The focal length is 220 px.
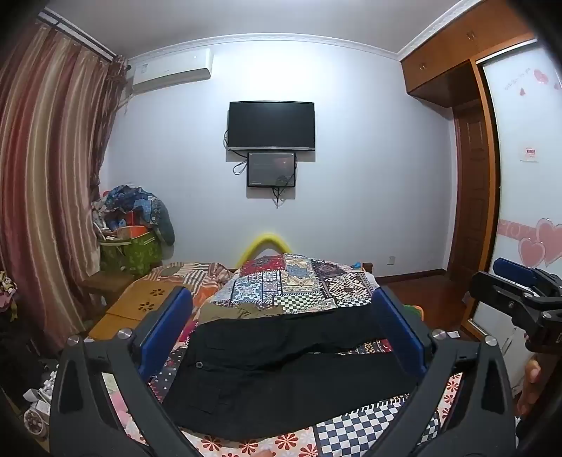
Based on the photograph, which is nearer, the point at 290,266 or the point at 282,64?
the point at 290,266

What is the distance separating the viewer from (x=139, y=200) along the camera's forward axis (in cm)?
150.1

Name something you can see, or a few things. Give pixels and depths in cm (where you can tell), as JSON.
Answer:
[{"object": "folded patchwork quilt", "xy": [299, 281], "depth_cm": 96.5}, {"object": "olive garment", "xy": [239, 311], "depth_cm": 68.7}, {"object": "bed", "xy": [369, 425]}]

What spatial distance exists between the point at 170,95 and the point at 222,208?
1243mm

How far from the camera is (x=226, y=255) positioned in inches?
74.58

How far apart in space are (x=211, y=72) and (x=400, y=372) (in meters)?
2.346

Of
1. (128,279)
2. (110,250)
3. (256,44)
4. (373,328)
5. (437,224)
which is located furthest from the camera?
(437,224)

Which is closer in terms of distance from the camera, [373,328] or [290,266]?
[373,328]

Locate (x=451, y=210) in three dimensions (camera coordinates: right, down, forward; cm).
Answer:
(198.3, -19.5, 195.8)

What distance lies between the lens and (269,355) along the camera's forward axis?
47.9 centimetres

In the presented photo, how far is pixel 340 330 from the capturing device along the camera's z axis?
592 mm

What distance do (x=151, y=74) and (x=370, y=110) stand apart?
2147mm

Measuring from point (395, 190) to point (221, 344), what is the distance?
6.527 ft

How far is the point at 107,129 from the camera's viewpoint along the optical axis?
147.1 centimetres

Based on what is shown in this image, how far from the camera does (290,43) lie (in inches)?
61.16

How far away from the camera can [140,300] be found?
799mm

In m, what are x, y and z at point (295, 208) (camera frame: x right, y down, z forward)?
(0.119, -0.161, 1.858)

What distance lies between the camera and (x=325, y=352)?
50.3 centimetres
